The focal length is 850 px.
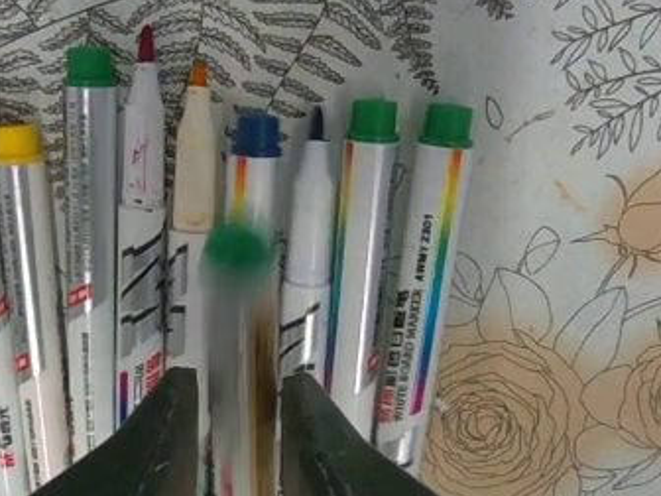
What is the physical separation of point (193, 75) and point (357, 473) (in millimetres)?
100

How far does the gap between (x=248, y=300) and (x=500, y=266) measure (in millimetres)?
53

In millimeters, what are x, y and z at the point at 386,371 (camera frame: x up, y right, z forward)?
(-26, 11, 182)

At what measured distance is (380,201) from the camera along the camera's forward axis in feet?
0.556

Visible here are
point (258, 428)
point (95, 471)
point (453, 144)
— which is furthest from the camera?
point (258, 428)

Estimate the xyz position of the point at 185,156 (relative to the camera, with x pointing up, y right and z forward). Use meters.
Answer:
(0.018, -0.029, 0.170)

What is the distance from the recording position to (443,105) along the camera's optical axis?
0.551 feet

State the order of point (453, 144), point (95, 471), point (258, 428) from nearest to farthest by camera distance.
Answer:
point (95, 471)
point (453, 144)
point (258, 428)

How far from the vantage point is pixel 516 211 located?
178mm

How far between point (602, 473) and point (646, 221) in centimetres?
5.6

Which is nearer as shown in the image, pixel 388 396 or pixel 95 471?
pixel 95 471

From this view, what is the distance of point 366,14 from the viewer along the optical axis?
0.171m

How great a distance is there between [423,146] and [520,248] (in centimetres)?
3.1

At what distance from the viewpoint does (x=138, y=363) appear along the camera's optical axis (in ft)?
0.588

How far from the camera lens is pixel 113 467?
0.094m

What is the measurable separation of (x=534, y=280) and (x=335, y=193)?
0.151ft

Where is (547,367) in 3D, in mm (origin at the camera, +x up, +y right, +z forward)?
(-25, 45, 185)

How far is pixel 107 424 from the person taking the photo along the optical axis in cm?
18.4

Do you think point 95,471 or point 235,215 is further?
point 235,215

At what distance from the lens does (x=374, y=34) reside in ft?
0.562

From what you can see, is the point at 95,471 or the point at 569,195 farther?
the point at 569,195

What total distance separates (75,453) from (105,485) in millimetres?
105

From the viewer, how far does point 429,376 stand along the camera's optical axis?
18.2 centimetres
